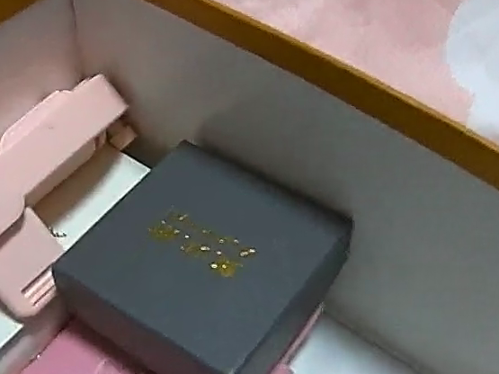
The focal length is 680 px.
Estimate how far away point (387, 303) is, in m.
0.230
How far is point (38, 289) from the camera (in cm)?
22.6
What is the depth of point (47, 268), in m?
0.227
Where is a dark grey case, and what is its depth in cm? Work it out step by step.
Position in the image: (204, 271)
Endpoints: (133, 359), (264, 178)
Apparent span = sqrt((264 - 133)^2 + (359 - 178)^2) = 223 px
Real span: about 7.6 cm
Depth = focal length * real span / apparent span = 680 * 7.6 / 223 = 23.2 cm
